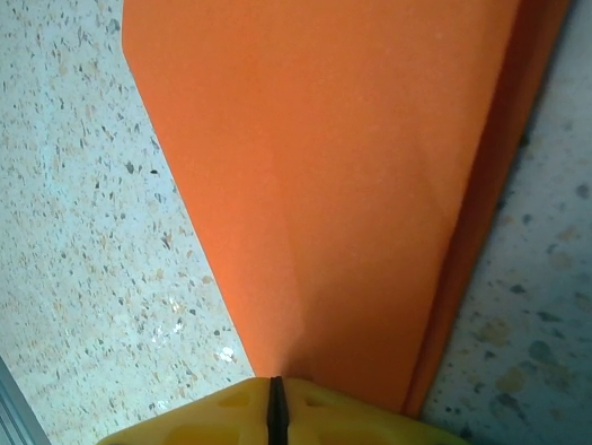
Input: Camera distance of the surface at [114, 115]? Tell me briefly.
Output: Looks like 4.8 inches.
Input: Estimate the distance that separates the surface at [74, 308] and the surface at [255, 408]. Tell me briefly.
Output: I'd say 5.0 inches.
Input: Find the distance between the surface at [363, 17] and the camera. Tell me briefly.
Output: That's 2.6 inches.
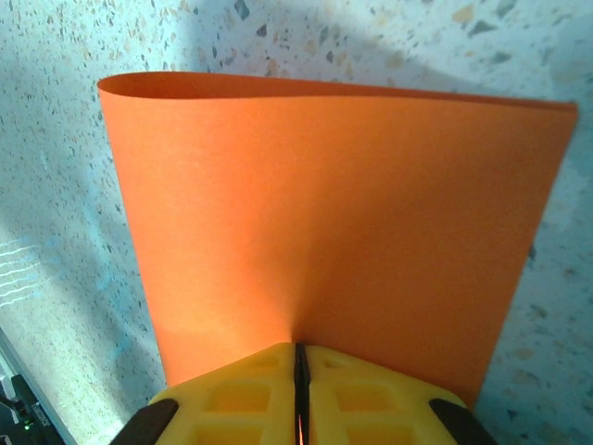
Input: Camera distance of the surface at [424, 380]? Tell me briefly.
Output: Looks like 2.8 inches.
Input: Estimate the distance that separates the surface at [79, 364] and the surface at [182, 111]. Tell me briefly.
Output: I'd say 9.9 inches.
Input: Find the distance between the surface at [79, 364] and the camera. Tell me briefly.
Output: That's 10.1 inches.
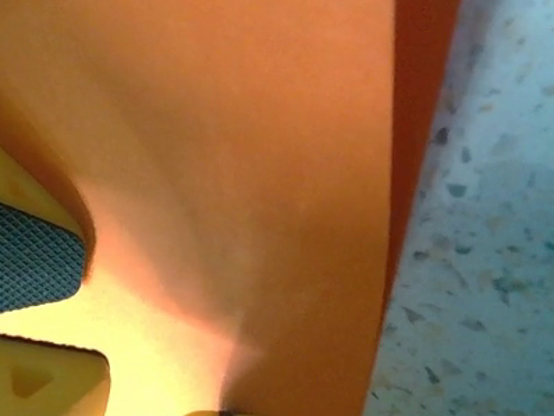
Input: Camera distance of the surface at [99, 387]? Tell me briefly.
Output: Looks like 2.8 inches.
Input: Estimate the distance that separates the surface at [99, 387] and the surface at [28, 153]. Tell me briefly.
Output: I'd say 1.9 inches.
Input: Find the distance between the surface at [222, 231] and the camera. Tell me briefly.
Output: That's 3.1 inches.
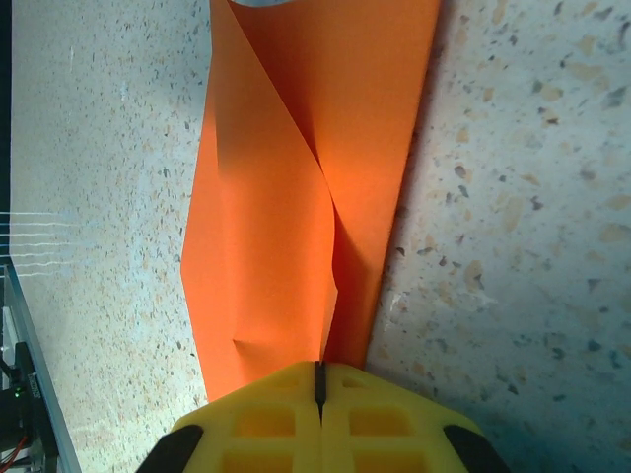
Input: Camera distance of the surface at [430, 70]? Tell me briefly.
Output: Looks like 3.0 inches.
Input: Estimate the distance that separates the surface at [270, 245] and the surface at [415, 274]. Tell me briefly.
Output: I'd say 1.6 inches.
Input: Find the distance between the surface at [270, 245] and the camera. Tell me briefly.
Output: That's 4.1 inches.
